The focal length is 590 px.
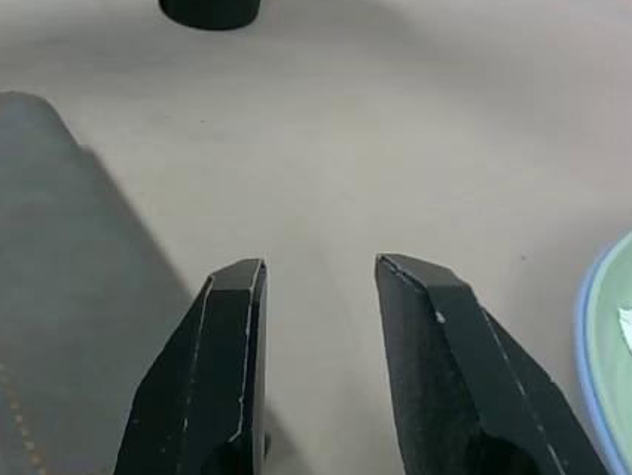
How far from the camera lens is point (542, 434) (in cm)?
6.3

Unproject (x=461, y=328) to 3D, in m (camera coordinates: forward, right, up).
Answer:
(0.074, 0.018, -0.011)

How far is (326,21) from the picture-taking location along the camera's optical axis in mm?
340

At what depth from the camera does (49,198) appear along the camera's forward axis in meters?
0.162

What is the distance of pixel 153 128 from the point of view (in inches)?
9.39

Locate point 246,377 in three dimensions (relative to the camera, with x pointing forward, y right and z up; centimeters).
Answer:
(6.7, -0.8, -1.6)

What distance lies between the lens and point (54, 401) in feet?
0.380

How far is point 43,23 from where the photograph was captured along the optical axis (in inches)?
11.43

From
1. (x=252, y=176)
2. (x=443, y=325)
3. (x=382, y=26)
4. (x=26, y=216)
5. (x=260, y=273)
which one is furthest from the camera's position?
(x=382, y=26)

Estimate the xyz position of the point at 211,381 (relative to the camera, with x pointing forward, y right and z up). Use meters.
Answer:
(0.066, -0.012, -0.016)

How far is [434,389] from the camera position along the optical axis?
0.244 feet

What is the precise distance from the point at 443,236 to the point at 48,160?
0.138 meters

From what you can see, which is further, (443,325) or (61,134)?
(61,134)

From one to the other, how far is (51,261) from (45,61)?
0.161 m

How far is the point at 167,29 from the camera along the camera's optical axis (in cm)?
30.7

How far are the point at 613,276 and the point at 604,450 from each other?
0.063 metres

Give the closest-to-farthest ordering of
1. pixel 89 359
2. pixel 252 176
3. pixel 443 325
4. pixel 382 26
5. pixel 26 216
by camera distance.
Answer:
1. pixel 443 325
2. pixel 89 359
3. pixel 26 216
4. pixel 252 176
5. pixel 382 26

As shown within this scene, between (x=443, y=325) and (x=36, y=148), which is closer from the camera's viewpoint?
(x=443, y=325)

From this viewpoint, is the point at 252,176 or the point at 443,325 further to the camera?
the point at 252,176

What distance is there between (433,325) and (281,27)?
0.282 meters

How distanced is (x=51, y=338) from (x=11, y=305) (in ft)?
0.046

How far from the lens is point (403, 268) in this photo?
0.090m

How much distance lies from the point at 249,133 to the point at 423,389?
18.4cm
